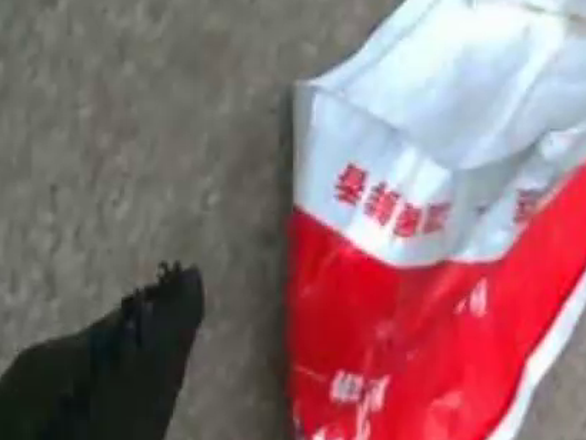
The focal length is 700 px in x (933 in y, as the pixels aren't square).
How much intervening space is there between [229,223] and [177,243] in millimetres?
13

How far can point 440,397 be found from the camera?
18.4cm

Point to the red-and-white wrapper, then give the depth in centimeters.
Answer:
(430, 352), 18.0 centimeters

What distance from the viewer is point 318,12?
0.192 meters

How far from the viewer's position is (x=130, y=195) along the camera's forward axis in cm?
16.5

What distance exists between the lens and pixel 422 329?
0.578ft

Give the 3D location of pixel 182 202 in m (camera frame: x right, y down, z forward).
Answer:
(-0.025, -0.003, 0.171)

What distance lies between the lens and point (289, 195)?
0.606 ft

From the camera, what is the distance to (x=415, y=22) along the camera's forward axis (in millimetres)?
194

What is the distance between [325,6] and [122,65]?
56 millimetres

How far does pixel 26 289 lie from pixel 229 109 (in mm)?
55

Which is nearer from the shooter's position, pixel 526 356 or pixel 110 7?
pixel 110 7

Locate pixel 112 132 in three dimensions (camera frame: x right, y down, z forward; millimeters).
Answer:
(-38, -14, 164)

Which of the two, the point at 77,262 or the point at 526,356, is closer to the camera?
the point at 77,262

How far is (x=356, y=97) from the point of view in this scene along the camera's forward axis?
18.7 centimetres

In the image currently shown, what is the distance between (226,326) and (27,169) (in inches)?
1.95

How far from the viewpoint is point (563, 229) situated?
21.4 centimetres
